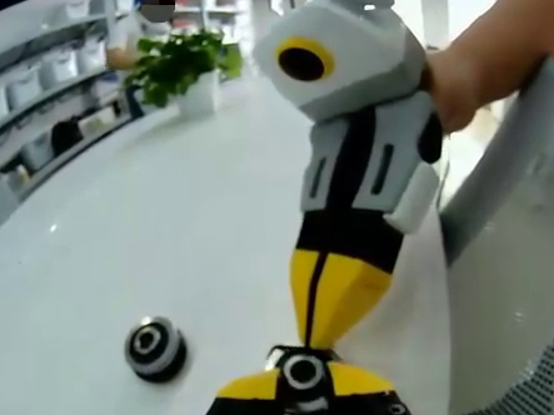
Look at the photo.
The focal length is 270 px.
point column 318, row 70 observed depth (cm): 12
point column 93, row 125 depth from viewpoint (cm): 186
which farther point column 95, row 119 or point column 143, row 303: point column 95, row 119
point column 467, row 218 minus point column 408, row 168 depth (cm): 10
